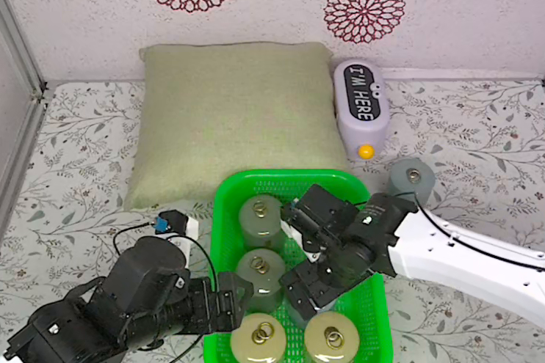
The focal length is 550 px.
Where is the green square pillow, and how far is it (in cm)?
(261, 107), 101.9 cm
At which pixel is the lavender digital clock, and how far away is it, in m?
(361, 91), 1.081 m
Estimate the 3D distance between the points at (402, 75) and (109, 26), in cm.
67.0
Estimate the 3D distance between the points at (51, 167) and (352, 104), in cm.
61.1
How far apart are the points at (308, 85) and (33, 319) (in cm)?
68.2
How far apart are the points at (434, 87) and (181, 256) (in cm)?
84.6
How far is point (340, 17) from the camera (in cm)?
117.3
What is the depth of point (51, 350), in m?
0.50
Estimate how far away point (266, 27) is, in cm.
118.0
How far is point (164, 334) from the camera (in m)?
0.60
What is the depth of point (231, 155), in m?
0.96
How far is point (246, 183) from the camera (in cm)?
96.6
